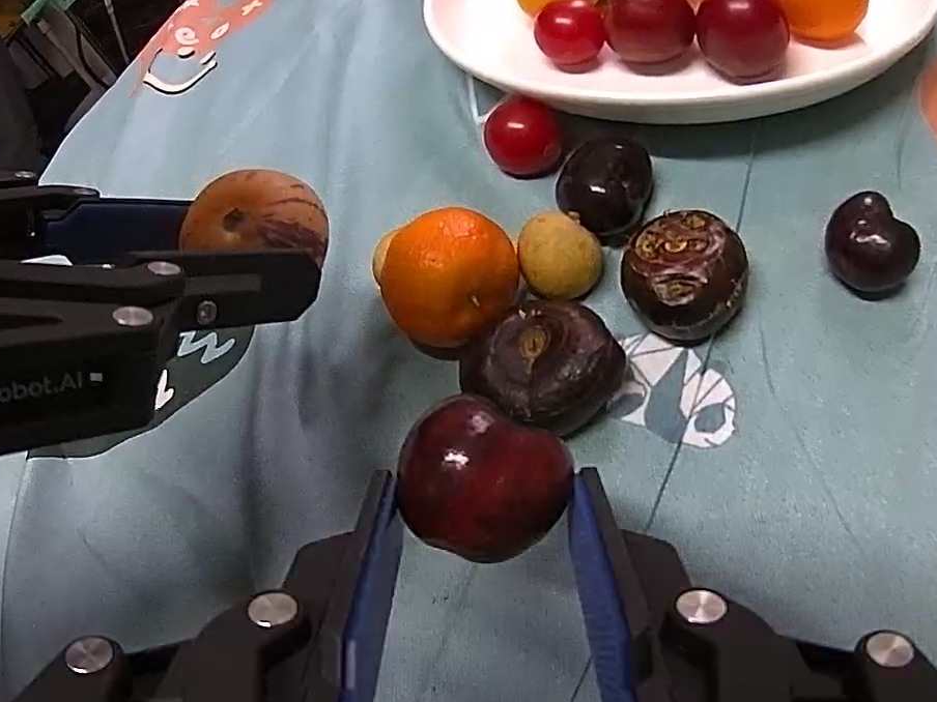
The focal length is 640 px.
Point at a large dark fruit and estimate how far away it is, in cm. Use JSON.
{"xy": [483, 490], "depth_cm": 10.7}
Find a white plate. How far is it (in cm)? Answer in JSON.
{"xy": [472, 12], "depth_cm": 29.8}
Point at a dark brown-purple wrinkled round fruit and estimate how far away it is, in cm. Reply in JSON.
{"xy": [684, 270], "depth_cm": 18.1}
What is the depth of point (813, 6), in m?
0.211
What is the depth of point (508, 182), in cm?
24.9
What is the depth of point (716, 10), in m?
0.212
